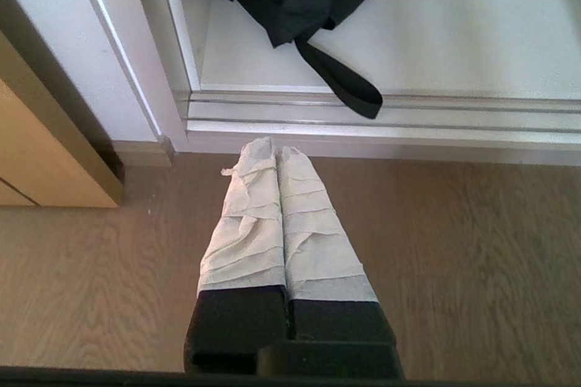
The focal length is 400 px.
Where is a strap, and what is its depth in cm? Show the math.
Pixel: (355, 91)
Endpoints: (299, 53), (379, 108)
Size in the image = √((379 − 299)² + (108 − 53)²) = 97 px
Actual size ≈ 18.5 cm
Depth = focal length × actual size / size in the image = 400 × 18.5 / 97 = 76.3 cm
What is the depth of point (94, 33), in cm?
50.2
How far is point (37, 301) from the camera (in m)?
0.685
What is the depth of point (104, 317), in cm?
67.1
